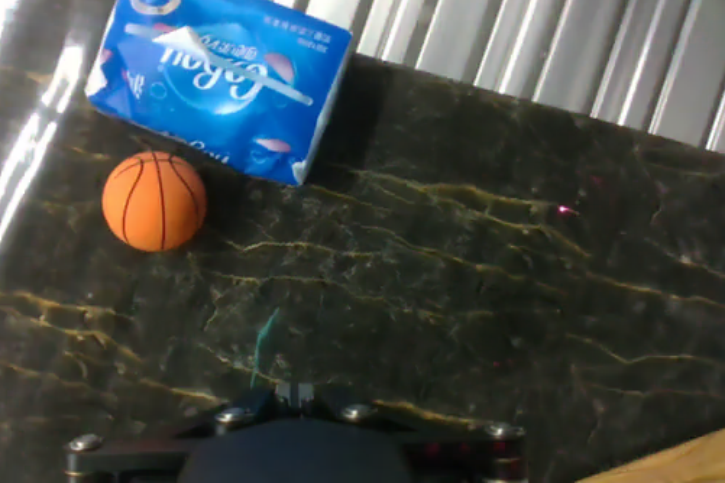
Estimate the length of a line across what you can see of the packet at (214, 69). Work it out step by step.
Real size ≈ 13.7 cm
Endpoints: (107, 28), (327, 113)
Size in pixels = sqrt((327 - 107)^2 + (113 - 28)^2) = 236 px
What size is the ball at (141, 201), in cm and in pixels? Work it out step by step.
Real size ≈ 5.7 cm
Endpoints: (103, 201), (204, 201)
Size in pixels = 204 - 103 = 101 px
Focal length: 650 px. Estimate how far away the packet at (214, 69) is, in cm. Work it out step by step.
Depth = focal length * real size / size in pixels = 650 * 13.7 / 236 = 37.7 cm
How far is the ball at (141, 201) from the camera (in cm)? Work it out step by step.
Depth = focal length * real size / size in pixels = 650 * 5.7 / 101 = 36.7 cm
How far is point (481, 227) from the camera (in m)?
0.425
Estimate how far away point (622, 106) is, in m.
0.428
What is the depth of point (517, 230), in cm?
42.5
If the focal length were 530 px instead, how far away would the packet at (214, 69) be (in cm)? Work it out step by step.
Depth = focal length * real size / size in pixels = 530 * 13.7 / 236 = 30.8 cm
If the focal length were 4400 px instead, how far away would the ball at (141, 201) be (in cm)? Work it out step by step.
Depth = focal length * real size / size in pixels = 4400 * 5.7 / 101 = 248.3 cm
